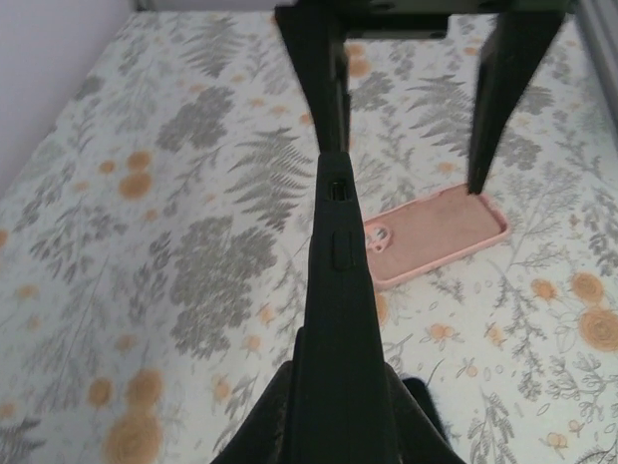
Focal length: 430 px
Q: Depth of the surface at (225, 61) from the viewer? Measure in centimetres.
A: 63.3
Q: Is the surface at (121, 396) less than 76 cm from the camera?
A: yes
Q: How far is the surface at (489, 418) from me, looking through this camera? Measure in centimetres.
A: 33.0
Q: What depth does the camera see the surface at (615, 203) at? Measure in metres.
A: 0.428
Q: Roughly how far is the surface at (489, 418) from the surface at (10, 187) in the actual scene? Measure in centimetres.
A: 57.6
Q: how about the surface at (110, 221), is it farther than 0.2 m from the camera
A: yes
